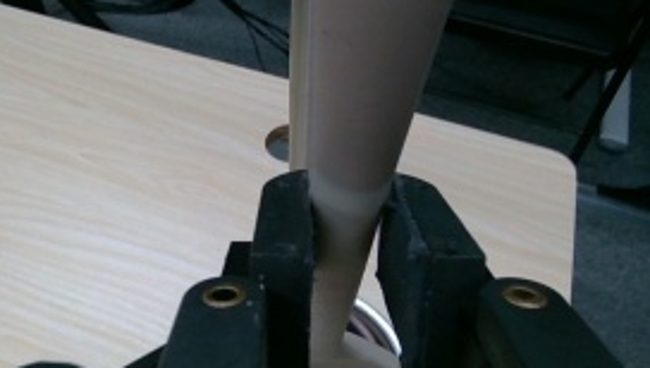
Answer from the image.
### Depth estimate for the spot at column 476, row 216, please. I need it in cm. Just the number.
44.1

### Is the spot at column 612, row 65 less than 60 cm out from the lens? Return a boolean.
false

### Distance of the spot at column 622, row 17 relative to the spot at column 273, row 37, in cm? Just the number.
104.3

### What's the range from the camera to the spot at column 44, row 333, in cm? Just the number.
34.9

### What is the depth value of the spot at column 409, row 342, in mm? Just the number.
83

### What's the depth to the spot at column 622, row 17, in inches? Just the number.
42.3

